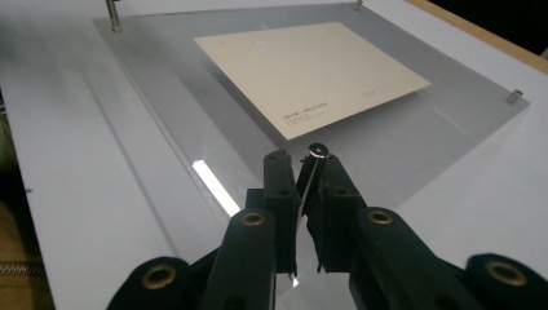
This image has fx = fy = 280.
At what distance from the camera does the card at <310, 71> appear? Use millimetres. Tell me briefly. The card at <310, 71> has a depth from the camera of 254 millimetres.
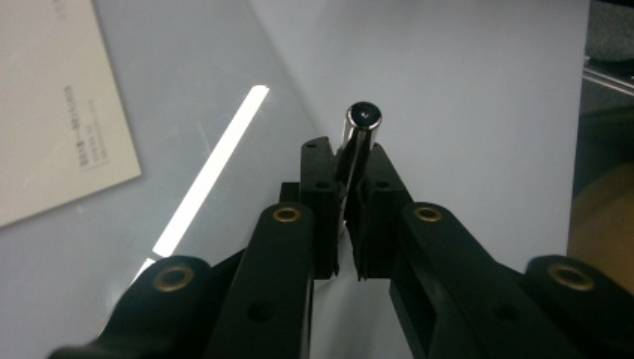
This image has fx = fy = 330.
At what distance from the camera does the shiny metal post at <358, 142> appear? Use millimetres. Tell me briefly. The shiny metal post at <358, 142> has a depth from the camera of 84 millimetres.
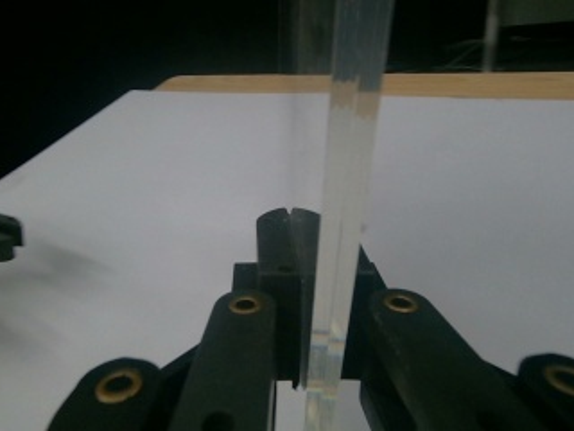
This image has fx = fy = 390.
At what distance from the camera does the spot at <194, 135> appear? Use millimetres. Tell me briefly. The spot at <194, 135> has a depth from the camera of 494 millimetres.
